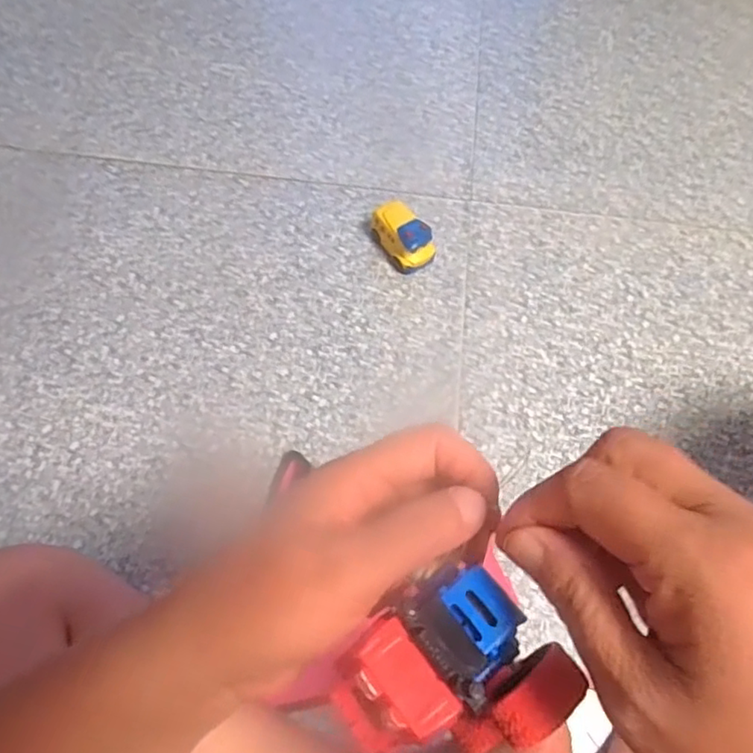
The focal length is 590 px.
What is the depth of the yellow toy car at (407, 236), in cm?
78.2
